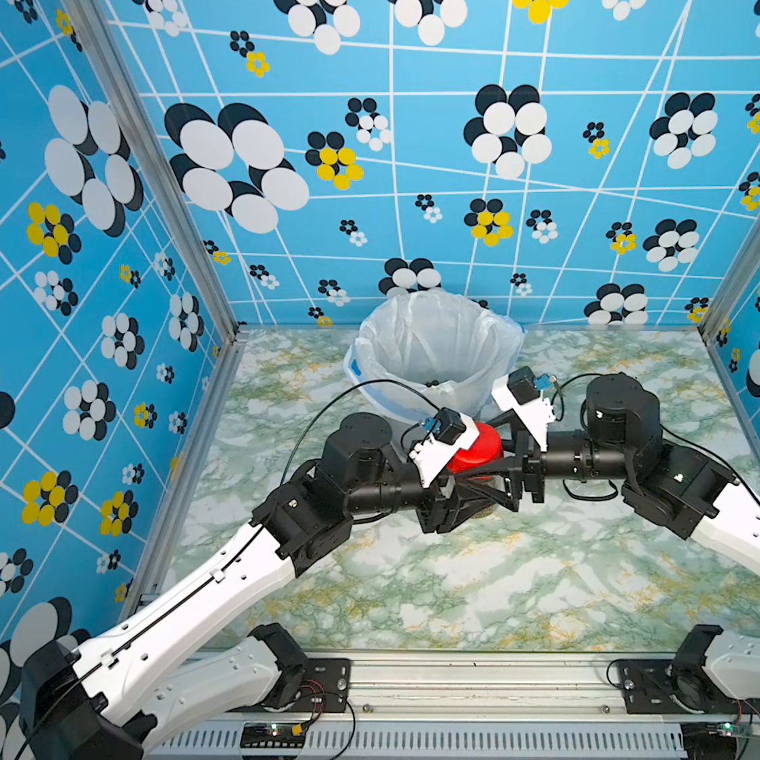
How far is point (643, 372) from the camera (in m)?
1.14
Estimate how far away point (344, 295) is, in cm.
119.9
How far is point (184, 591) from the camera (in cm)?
45.5
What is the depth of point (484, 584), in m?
0.85
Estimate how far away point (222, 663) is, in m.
0.58
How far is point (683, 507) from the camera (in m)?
0.49
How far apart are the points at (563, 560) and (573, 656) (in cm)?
14.6
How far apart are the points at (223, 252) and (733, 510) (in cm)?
104.6
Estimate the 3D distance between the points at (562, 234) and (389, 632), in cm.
83.5
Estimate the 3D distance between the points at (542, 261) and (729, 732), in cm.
87.2
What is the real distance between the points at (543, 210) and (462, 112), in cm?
26.2
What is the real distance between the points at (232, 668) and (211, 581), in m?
0.20
